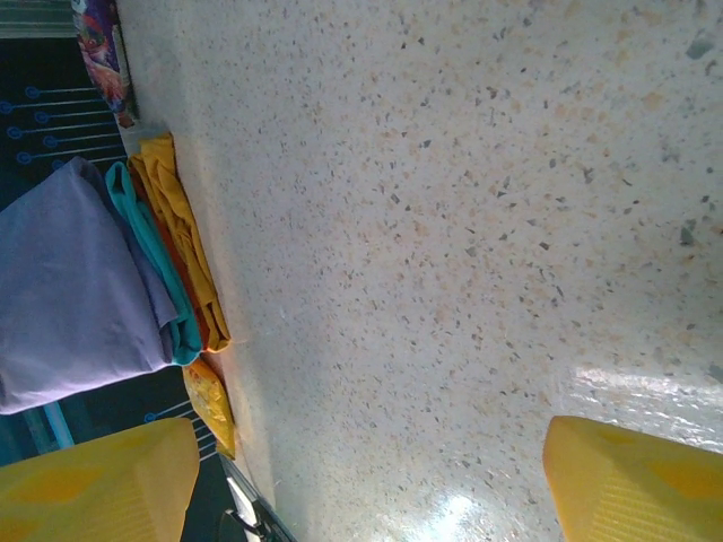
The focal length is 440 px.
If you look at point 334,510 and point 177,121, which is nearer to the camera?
point 334,510

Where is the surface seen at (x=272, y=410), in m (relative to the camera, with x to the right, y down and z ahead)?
(-0.084, 0.126, 0.412)

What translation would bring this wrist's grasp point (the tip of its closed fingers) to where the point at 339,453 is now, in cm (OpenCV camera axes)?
(-1.8, 8.7, 20.9)

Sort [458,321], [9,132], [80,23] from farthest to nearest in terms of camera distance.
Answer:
[9,132], [80,23], [458,321]

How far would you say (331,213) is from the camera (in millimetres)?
215

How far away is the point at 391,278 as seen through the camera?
0.619ft

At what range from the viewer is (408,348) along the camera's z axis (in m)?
0.19

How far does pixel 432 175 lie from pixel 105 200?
37.9cm

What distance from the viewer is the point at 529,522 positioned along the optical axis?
0.530 feet

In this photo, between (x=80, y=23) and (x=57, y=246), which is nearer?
(x=57, y=246)

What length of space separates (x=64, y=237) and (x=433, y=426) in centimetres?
38.7

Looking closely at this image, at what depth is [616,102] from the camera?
97 millimetres

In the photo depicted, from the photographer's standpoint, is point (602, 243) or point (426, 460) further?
point (426, 460)

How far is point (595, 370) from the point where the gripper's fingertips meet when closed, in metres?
0.07

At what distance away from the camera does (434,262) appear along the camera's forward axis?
0.16m

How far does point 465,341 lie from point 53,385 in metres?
0.44

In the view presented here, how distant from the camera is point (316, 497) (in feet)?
1.24

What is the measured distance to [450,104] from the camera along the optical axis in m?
0.14

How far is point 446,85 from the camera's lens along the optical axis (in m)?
0.13

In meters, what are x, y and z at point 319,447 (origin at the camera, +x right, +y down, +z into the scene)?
(-0.033, 0.130, 0.332)

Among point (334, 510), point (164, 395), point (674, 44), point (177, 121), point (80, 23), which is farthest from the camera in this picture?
point (164, 395)

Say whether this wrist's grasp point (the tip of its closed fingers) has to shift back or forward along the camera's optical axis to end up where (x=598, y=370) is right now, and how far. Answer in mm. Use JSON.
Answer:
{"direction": "forward", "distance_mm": 27}

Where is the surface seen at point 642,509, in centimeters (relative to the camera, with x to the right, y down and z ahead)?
(4.0, 3.3, 6.2)

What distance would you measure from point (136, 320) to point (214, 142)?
8.05 inches

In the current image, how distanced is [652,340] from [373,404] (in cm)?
15.6

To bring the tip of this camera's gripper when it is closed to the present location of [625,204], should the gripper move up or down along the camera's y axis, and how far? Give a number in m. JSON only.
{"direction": "up", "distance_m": 0.051}

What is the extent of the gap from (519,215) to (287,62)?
140 millimetres
